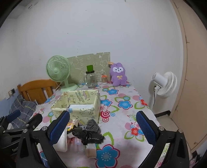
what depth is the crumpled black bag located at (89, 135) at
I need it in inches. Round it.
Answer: 9 inches
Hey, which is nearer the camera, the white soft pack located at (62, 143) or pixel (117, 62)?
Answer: the white soft pack located at (62, 143)
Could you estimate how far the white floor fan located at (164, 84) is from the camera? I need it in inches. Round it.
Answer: 23 inches
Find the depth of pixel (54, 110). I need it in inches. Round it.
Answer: 11 inches
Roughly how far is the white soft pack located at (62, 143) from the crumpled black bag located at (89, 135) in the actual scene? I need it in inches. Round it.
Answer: 4 inches
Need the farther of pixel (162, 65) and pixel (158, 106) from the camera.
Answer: pixel (158, 106)
